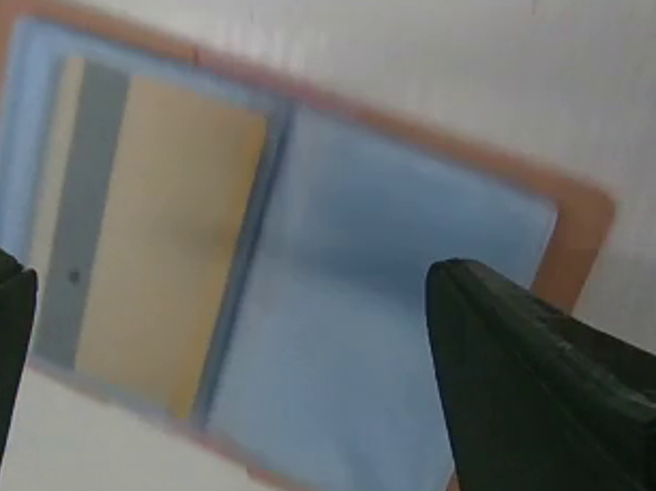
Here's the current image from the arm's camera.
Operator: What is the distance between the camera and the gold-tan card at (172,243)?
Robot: Roughly 21.4 centimeters.
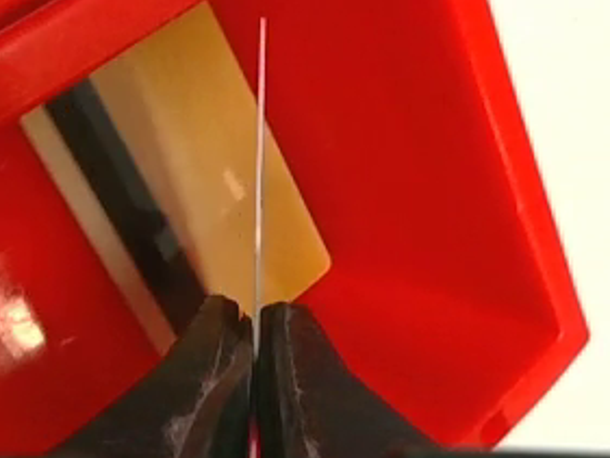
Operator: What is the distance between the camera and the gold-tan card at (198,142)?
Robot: Roughly 20.6 centimeters.
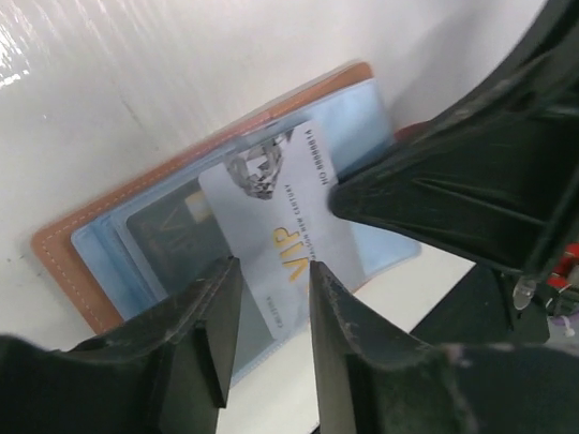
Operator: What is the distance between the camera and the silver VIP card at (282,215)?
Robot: Roughly 17.8 centimeters.
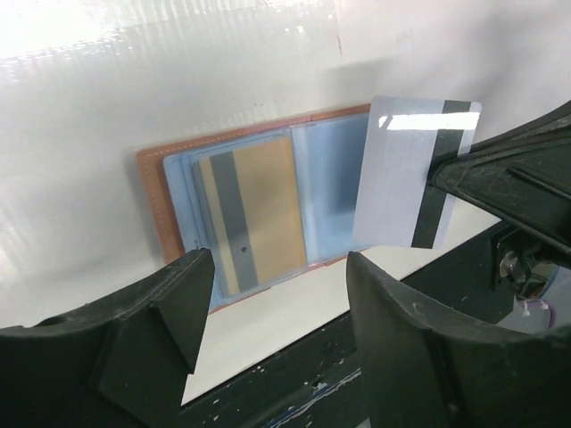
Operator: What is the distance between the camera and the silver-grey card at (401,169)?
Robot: Roughly 18.4 centimeters.
